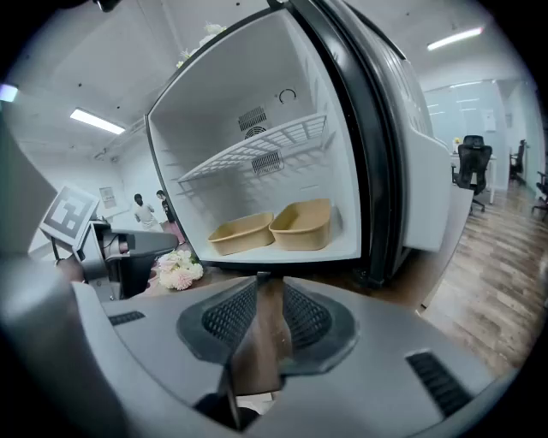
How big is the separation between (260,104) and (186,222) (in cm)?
39.9

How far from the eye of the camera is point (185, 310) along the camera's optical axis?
0.05 m

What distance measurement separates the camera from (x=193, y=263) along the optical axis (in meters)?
0.33

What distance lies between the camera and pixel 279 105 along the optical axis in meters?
0.30

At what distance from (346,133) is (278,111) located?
278mm

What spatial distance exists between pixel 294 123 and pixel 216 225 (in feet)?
1.14

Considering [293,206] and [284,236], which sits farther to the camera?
[293,206]

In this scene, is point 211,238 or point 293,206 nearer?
point 211,238

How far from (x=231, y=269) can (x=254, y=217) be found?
0.16 m

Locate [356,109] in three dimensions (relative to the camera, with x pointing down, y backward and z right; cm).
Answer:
(-10.6, -9.4, 8.5)

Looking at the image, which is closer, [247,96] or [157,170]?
[157,170]

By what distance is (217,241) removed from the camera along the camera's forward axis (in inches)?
10.93

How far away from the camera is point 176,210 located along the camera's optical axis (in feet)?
0.93

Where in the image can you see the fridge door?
(428, 179)

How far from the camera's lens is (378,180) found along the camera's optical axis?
0.11 meters

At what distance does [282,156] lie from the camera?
14.22 inches

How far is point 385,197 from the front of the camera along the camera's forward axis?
0.358 feet

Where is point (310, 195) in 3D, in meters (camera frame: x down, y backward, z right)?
(-0.060, -0.375, 0.114)
